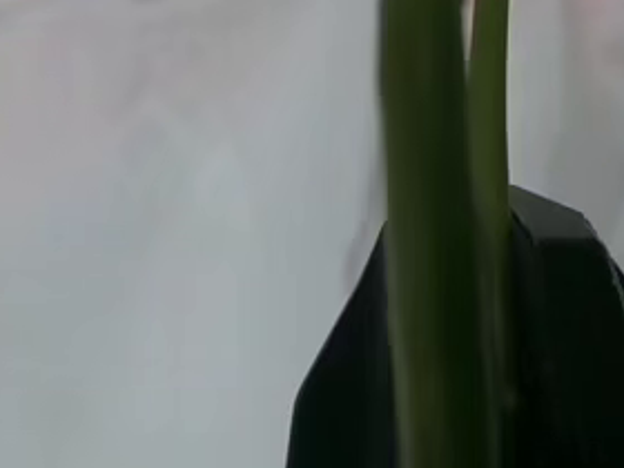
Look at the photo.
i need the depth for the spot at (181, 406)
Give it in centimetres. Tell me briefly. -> 20.2cm or so.
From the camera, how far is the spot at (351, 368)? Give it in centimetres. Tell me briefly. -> It's 7.3cm away.
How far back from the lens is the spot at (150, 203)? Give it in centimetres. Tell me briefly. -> It's roughly 22.9cm from the lens.
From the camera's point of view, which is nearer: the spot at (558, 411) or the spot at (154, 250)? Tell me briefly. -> Looks like the spot at (558, 411).
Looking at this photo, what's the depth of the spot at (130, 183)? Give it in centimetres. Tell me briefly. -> About 23.2cm.
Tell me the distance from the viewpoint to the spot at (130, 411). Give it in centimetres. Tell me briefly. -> Roughly 20.4cm from the viewpoint.
